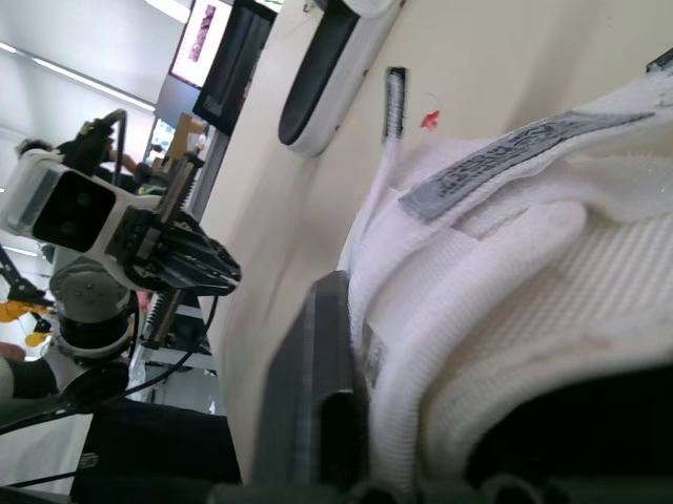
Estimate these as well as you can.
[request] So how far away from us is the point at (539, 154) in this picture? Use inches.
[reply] 2.7 inches.
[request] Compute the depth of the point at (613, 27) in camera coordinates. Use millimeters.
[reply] 134 millimeters, roughly.
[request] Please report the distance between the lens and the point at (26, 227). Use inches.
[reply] 8.2 inches, roughly.
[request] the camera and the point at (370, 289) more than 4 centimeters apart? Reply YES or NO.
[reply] YES
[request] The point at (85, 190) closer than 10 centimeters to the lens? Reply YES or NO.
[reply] NO
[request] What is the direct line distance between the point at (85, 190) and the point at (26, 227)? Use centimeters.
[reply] Estimated: 3.3 centimeters.
